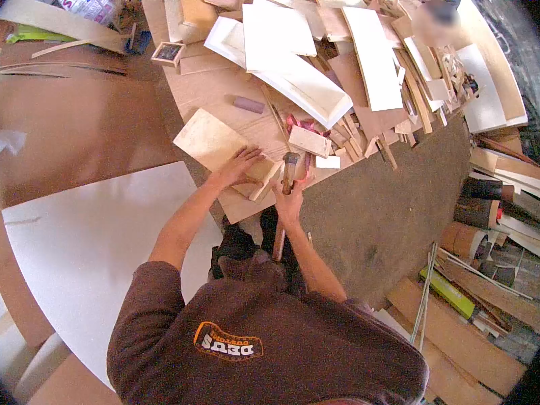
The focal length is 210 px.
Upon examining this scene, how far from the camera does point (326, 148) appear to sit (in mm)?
692

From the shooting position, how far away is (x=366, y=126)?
719mm

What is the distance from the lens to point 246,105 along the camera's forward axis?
2.147 feet

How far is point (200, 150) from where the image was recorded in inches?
24.22

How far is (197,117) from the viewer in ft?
1.991

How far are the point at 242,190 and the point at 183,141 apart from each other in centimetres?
25.3

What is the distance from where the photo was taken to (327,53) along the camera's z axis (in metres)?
0.603

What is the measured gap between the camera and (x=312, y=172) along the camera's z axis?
71.6 centimetres

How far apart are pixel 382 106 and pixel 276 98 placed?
41.4 centimetres

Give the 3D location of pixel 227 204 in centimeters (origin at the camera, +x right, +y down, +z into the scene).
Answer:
(-14.2, 0.7, 68.0)

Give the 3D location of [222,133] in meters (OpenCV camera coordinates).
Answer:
(-0.149, -0.220, 0.625)

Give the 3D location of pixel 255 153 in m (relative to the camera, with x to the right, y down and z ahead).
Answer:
(-0.045, -0.154, 0.641)

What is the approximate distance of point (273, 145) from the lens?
68.7 centimetres

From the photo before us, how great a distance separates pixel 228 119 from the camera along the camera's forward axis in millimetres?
654
